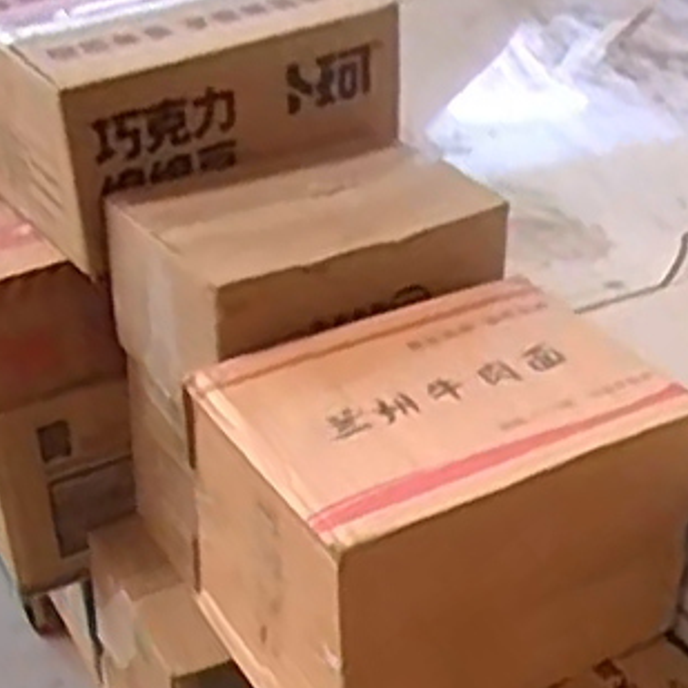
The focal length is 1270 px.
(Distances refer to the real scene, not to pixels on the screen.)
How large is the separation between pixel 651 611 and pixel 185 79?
1.925ft

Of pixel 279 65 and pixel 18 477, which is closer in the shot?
pixel 279 65

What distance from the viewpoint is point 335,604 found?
0.82 metres

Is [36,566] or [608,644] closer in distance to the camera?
[608,644]

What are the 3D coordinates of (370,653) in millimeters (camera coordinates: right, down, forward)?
(18, 211, 856)

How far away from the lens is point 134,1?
48.38 inches

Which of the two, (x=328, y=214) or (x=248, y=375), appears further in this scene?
(x=328, y=214)

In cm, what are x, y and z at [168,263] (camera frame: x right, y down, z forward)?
(-14.8, -6.7, 107.5)

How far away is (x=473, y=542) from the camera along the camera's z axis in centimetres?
85.5

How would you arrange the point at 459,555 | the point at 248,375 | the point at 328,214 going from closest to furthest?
the point at 459,555, the point at 248,375, the point at 328,214

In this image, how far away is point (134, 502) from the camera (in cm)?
132.7

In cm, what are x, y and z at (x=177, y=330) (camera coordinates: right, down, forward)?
(-14.7, -1.1, 112.6)

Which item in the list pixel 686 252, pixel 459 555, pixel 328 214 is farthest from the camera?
pixel 686 252

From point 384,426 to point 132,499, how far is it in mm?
513

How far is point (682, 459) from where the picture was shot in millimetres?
935

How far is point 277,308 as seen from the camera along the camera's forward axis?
102.6 cm

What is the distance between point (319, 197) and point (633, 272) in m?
0.34

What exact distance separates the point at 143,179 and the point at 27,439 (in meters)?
0.30

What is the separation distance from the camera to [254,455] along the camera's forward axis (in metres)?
0.88

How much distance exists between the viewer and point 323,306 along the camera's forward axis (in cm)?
104.7

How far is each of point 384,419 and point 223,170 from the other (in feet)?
1.27

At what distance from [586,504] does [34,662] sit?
1130 mm

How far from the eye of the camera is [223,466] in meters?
0.96
